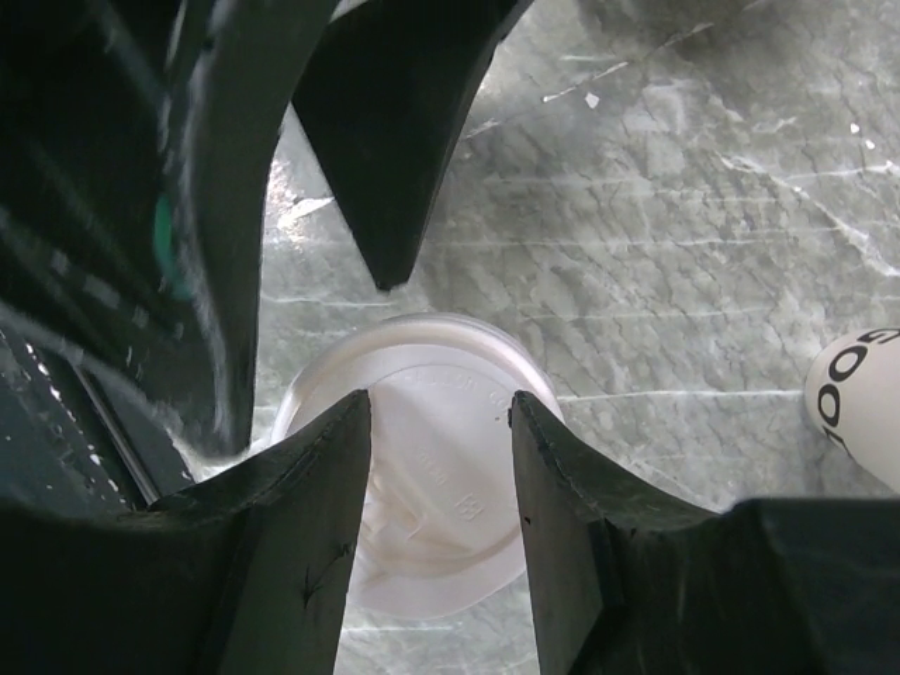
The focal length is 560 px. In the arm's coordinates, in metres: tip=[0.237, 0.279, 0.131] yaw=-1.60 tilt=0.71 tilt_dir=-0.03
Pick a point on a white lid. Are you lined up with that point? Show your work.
White lid: at (436, 549)
Spot straight below the gripper: (440, 400)
Error right in the image: about -0.002 m
Error up in the image: about -0.042 m
Image right, in the arm's axes = (cos(yaw), sin(yaw)) = (cos(-1.60), sin(-1.60)) = (-0.029, -1.000)
Image up, in the arm's axes = (-sin(yaw), cos(yaw)) = (1.000, -0.029)
Move = error right * image right + error up * image up = -0.002 * (-0.029, -1.000) + (-0.042) * (1.000, -0.029) = (-0.042, 0.003) m
New position = tip + move = (0.237, 0.279) + (-0.042, 0.003) = (0.195, 0.282) m
Length of the move = sqrt((-0.042)^2 + 0.003^2) = 0.042 m
Lined up (within 0.02 m)? 0.042 >= 0.02, so no
